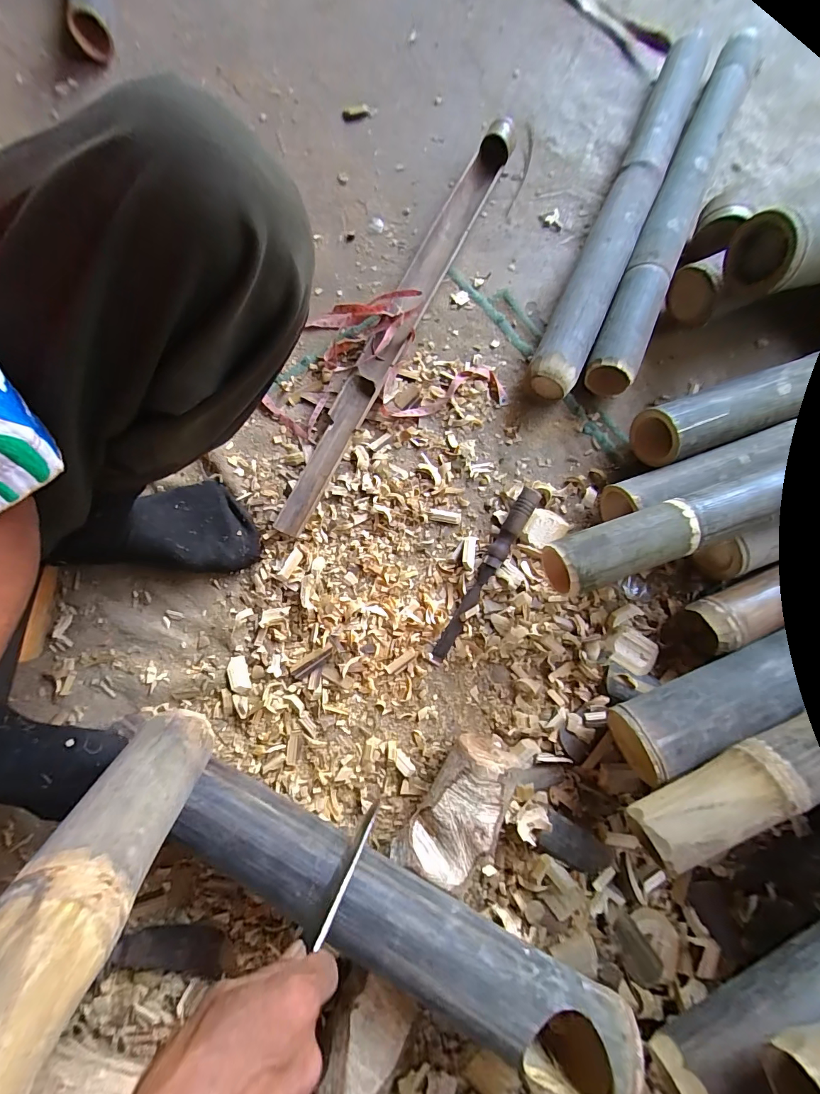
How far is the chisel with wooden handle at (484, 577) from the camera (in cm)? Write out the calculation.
Opposite edges: (535, 489), (432, 661)
Real span: about 24.4 cm
Span in pixels = sqrt((535 - 432)^2 + (661 - 489)^2) = 200 px
Focal length: about 400 px
Depth = focal length * real span / span in pixels = 400 * 24.4 / 200 = 48.8 cm
